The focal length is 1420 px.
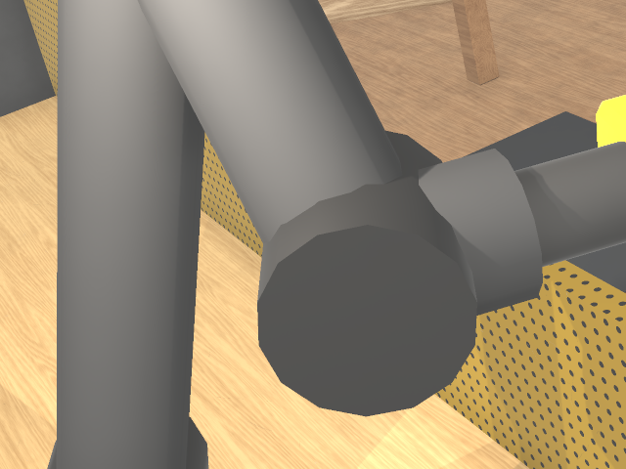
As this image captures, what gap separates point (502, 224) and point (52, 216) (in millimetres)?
947

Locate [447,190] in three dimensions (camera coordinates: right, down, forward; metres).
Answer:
(0.058, -0.019, 0.612)

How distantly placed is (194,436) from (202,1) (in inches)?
12.38

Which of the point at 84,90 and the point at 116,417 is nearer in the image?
the point at 84,90

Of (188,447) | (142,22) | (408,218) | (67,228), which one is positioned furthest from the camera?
(188,447)

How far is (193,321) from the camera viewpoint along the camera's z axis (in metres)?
0.741

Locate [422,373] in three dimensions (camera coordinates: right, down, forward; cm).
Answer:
(4.6, 5.9, 59.9)

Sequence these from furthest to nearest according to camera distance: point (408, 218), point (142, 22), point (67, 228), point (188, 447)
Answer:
point (188, 447)
point (67, 228)
point (142, 22)
point (408, 218)

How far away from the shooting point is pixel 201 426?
1.072 m

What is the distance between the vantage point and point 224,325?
1198 mm

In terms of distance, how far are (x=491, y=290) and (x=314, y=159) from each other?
97mm

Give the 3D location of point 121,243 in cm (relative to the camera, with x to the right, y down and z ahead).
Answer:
(-9.2, 0.4, 68.0)

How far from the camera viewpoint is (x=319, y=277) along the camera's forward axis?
0.578 metres

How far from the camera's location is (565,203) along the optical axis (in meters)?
0.623

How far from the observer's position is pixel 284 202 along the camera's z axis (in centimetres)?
60.1

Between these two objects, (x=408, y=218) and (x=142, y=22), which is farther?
(x=142, y=22)

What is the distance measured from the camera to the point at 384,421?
1.023 meters

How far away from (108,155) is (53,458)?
22.5 centimetres

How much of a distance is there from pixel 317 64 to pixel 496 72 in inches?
107.23

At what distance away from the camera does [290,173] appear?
23.49 inches

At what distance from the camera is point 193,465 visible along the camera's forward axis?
2.632 ft

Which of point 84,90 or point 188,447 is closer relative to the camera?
point 84,90

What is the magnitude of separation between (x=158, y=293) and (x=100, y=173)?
71mm
